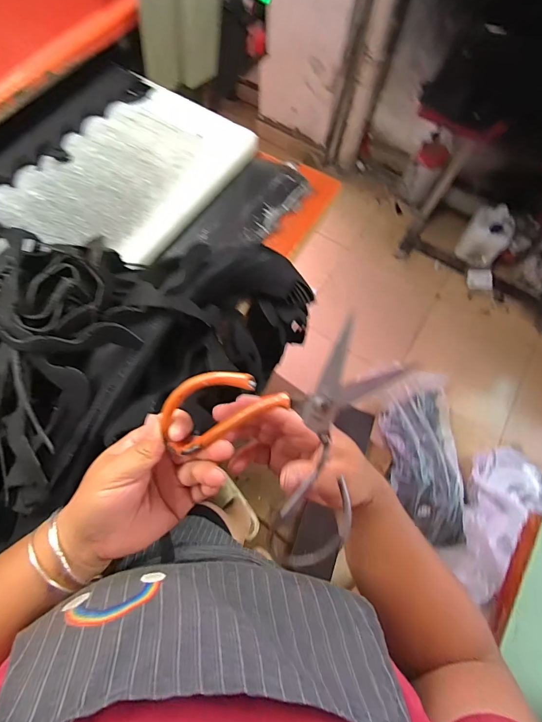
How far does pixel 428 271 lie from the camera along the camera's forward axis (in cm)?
177.6

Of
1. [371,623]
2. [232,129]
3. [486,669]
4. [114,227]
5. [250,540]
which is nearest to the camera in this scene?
[371,623]

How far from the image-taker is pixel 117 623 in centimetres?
23.1

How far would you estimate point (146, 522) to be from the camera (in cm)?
29.9

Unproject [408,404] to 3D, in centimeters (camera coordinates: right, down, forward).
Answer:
(53.3, 16.2, 140.9)

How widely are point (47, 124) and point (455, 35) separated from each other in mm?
1487

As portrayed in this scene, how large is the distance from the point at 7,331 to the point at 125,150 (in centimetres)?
44.9

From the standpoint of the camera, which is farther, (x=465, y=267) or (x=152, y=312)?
(x=465, y=267)

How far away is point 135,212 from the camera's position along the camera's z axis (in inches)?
23.37

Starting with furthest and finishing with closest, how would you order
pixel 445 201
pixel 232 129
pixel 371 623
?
pixel 445 201 → pixel 232 129 → pixel 371 623

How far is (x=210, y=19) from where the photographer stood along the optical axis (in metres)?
0.698

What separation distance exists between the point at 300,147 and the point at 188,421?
2089mm

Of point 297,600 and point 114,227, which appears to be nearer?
point 297,600

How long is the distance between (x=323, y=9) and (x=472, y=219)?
1102mm

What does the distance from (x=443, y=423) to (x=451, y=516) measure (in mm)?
342

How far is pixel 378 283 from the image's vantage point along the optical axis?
1838 millimetres

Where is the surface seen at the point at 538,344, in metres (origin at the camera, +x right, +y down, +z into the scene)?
(1.265, -0.084, 1.690)

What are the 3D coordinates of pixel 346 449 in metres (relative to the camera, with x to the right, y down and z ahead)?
(0.064, 0.073, 0.308)

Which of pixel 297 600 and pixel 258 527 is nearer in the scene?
pixel 297 600

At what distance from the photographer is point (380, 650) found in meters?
0.255

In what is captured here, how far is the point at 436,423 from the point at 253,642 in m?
1.382

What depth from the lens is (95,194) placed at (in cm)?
60.5

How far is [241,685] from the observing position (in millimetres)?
201
